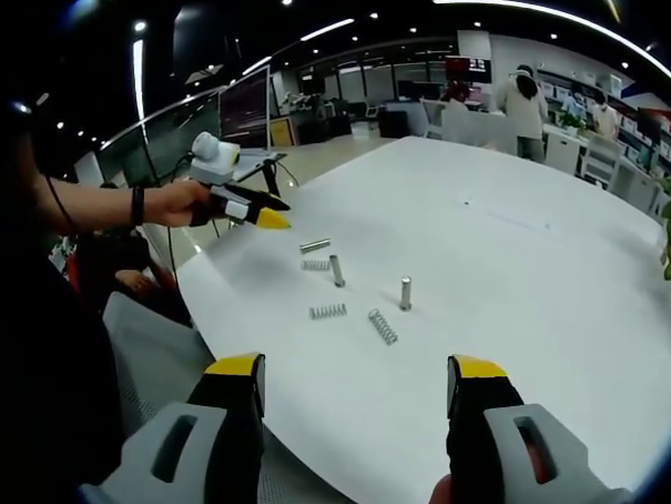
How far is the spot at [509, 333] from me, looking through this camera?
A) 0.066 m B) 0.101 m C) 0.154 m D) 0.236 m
D)
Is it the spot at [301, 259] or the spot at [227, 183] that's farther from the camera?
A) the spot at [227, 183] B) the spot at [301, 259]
B)
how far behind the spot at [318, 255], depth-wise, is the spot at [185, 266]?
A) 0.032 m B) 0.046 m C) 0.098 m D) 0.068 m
D)
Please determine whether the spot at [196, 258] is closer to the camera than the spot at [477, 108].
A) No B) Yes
B)
